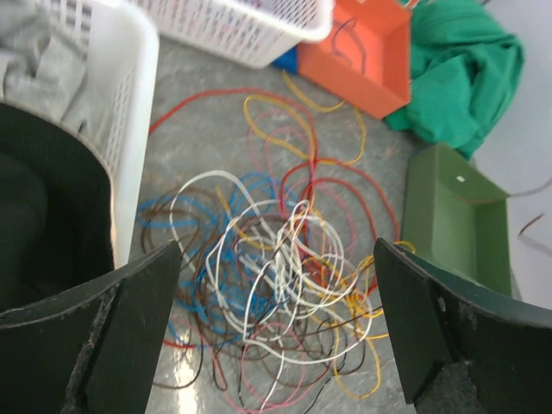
Operator: To move the orange tray @ (x=363, y=77) toward the frame edge it is already nearest, should the wrist yaw left or right?
Robot: Left.
Operator: A puck slides from the orange tray @ (x=363, y=77) horizontally toward the left border of the image. Will it go over the image's central vertical line?
Robot: Yes.
